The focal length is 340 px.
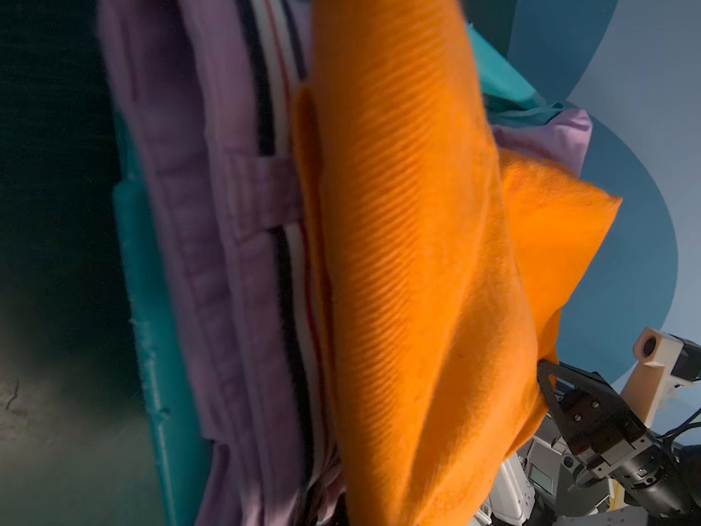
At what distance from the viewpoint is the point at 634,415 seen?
0.993ft

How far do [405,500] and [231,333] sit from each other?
2.15 inches

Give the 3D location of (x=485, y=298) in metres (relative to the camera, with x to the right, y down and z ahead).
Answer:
(0.042, 0.010, 0.100)

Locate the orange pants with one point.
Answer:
[407,268]

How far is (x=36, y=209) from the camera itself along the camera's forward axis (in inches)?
5.88

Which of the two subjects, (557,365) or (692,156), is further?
(692,156)

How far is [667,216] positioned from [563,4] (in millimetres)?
313

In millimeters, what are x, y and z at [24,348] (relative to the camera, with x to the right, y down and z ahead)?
(-142, 35, 163)

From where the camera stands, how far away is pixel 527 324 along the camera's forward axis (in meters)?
0.119

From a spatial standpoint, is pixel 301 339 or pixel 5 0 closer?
pixel 301 339

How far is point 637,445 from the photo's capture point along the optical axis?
0.296 metres

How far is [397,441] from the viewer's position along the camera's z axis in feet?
0.242

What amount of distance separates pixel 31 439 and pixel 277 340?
0.567 ft

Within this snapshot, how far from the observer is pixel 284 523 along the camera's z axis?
0.300 feet

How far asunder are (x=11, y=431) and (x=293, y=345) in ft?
0.556

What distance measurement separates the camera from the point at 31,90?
5.43 inches

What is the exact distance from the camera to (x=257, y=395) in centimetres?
8.6

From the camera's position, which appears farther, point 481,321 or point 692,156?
point 692,156
